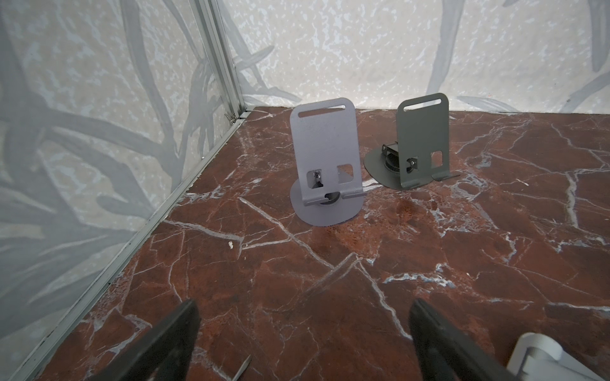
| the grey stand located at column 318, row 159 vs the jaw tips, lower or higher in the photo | higher |
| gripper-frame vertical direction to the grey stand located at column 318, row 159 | up |
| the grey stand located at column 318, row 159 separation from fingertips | 12.5 centimeters |
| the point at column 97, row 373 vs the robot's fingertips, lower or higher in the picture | lower |
